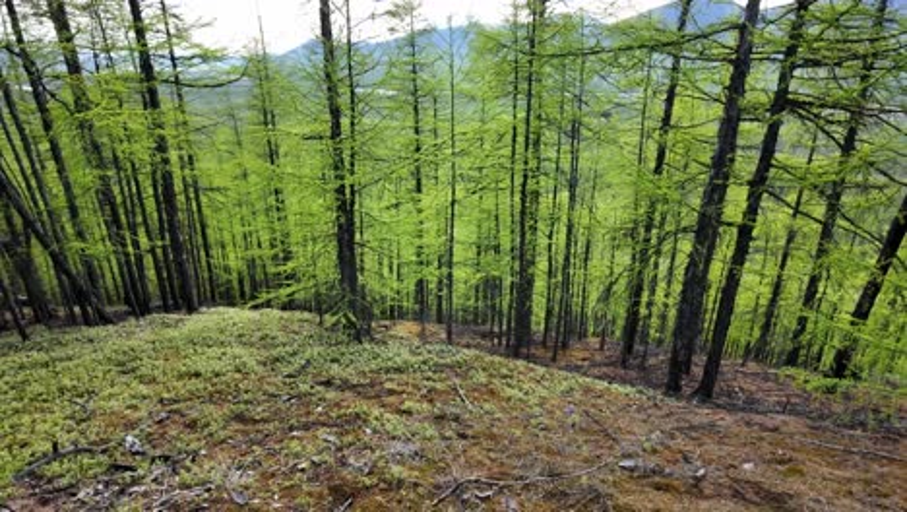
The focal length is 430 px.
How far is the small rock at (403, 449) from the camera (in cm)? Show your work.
Edge pixels: (387, 449), (420, 451)
Real span ≈ 35.7 cm
Apparent span = sqrt((420 - 387)^2 + (451 - 449)^2) = 33 px
Depth = focal length * real span / apparent span = 430 * 35.7 / 33 = 465.2 cm
